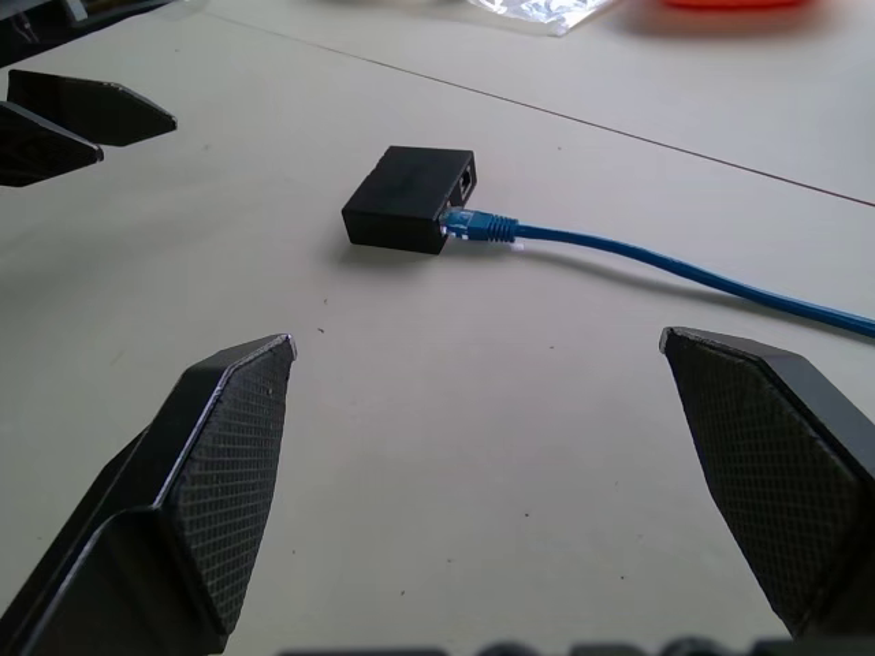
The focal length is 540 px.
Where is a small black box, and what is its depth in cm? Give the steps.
Pixel: (393, 212)
Edge pixels: (357, 190), (464, 204)
Apparent size = sqrt((464 - 357)^2 + (204 - 190)^2) = 108 px
Actual size ≈ 5.0 cm
Depth = focal length * actual size / apparent size = 540 * 5.0 / 108 = 25.0 cm
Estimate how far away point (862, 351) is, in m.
0.163
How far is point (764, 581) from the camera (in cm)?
7.1
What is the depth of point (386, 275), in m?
0.229
